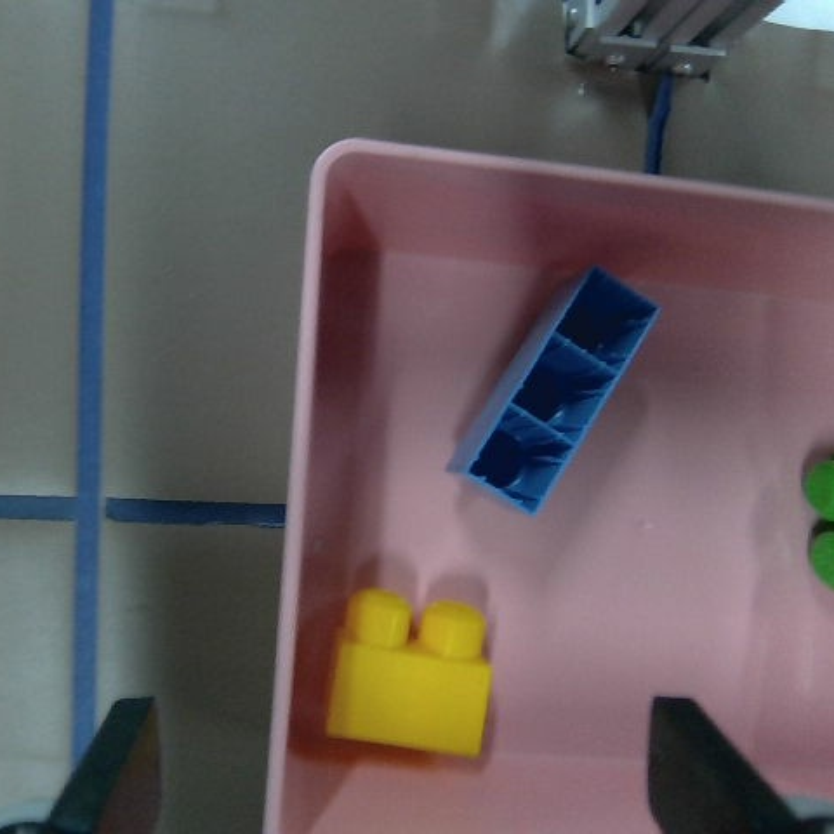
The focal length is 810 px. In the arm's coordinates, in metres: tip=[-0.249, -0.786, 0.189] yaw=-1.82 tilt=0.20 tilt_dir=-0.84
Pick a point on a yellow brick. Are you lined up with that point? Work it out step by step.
Yellow brick: pixel (412, 676)
Going straight down, the gripper lands at: (329, 577)
Gap right in the image ≈ 0.030 m
Gap up in the image ≈ -0.036 m
Image right, in the arm's axes = (cos(yaw), sin(yaw)) = (cos(-1.82), sin(-1.82)) = (-0.247, -0.969)
Image up, in the arm's axes = (-sin(yaw), cos(yaw)) = (0.969, -0.247)
Move = gap right × image right + gap up × image up = 0.030 × (-0.247, -0.969) + (-0.036) × (0.969, -0.247) = (-0.042, -0.020) m
New position = tip + move = (-0.249, -0.786) + (-0.042, -0.020) = (-0.291, -0.806) m
Length of the move = √((-0.042)² + (-0.020)²) = 0.047 m
Lined up (within 0.02 m)? 0.047 ≥ 0.02, so no
